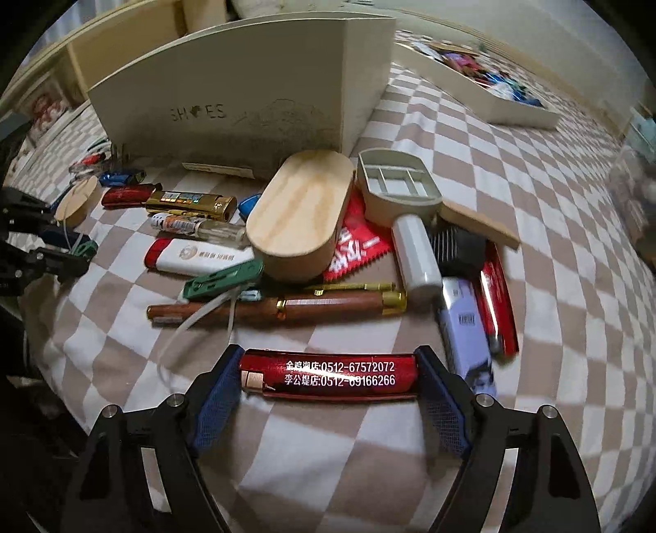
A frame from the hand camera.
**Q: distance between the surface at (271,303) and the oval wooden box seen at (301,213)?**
about 4.4 cm

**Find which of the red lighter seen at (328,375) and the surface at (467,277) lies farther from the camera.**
the surface at (467,277)

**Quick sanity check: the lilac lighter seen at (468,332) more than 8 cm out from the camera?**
yes

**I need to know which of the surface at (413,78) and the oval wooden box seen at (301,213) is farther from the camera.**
the surface at (413,78)

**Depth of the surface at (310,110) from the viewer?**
about 13.1 cm

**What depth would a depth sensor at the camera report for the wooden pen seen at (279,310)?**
about 11.4 cm

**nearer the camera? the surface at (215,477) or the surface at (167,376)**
the surface at (215,477)

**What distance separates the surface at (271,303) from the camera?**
about 11.5 cm

